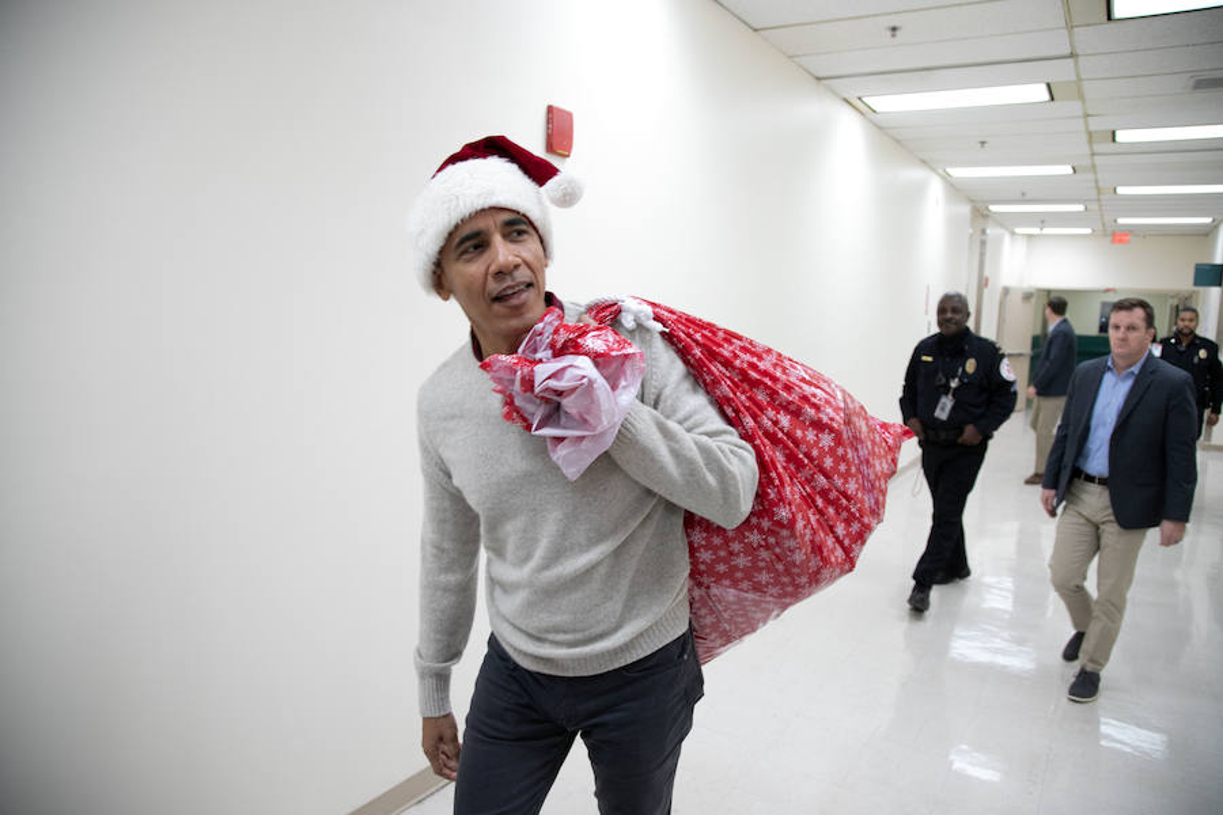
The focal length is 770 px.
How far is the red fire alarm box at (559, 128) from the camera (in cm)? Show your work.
Edges: (559, 107), (559, 157)
Actual span: about 16.9 cm
Span in pixels = 157 - 107 = 50 px
Depth = focal length * actual span / span in pixels = 770 * 16.9 / 50 = 260.3 cm
